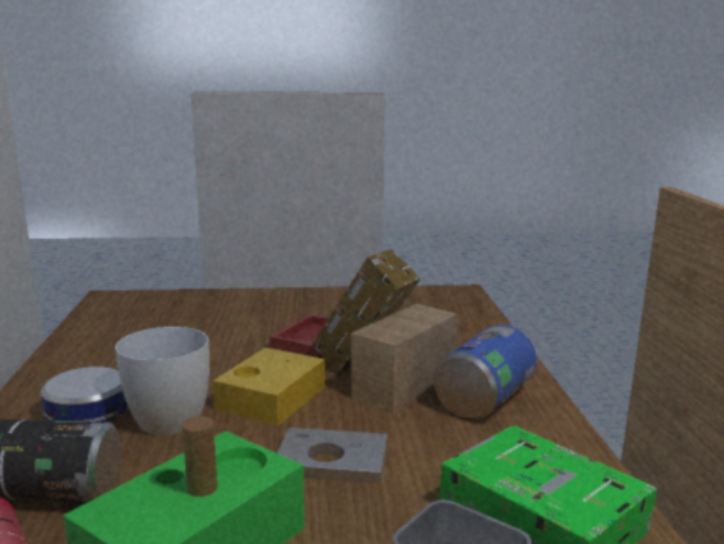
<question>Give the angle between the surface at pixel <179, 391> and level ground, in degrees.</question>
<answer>Roughly 84°.</answer>
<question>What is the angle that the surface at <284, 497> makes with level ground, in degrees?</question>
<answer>Roughly 90°.</answer>
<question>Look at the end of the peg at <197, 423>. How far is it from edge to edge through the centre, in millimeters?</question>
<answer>Roughly 22 mm.</answer>
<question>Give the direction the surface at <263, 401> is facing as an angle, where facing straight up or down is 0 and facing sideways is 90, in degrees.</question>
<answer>Roughly 90°.</answer>
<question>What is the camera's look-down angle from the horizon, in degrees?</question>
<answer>Roughly 16°.</answer>
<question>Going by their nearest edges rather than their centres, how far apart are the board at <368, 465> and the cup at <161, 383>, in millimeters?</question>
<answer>Roughly 93 mm.</answer>
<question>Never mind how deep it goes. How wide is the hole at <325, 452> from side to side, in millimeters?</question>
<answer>Roughly 34 mm.</answer>
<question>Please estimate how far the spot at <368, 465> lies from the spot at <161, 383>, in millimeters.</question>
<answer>Roughly 211 mm.</answer>
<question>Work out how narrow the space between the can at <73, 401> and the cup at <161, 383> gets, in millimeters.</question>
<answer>Roughly 10 mm.</answer>
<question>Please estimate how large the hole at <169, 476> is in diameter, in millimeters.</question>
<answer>Roughly 20 mm.</answer>
